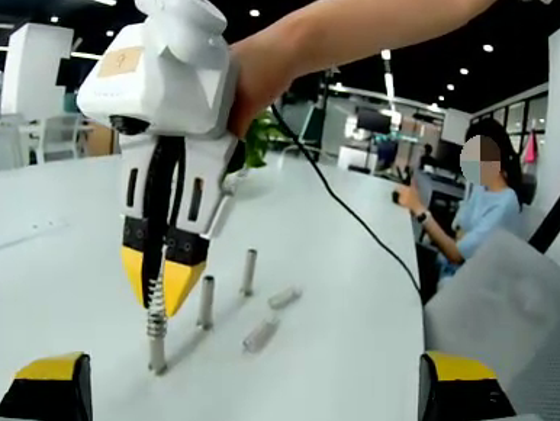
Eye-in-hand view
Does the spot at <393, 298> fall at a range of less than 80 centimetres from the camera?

yep

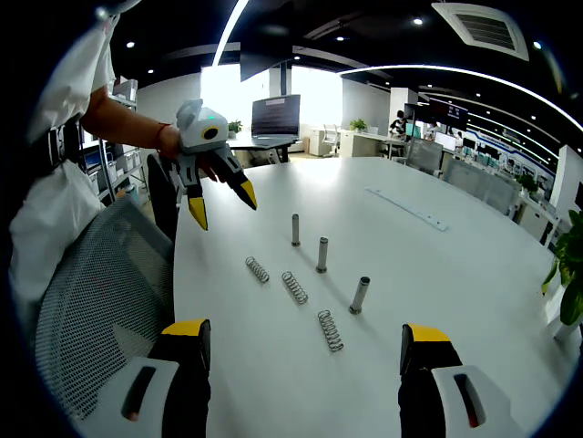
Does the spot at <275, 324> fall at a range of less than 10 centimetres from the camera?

nope

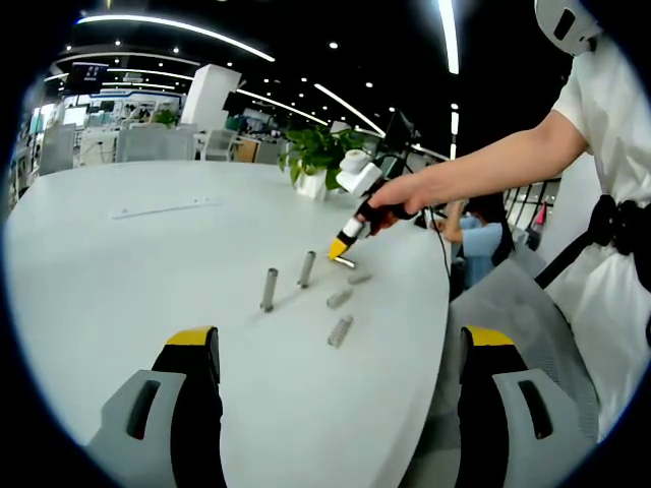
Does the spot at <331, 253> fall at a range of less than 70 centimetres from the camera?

yep

